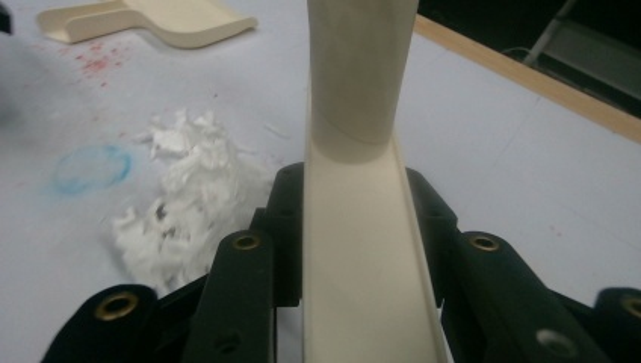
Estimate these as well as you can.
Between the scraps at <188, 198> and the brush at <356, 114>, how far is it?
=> 171 mm
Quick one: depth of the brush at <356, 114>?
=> 91 mm
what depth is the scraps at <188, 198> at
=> 226 mm
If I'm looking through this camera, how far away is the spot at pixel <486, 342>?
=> 58 mm
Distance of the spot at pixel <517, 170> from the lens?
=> 289 mm
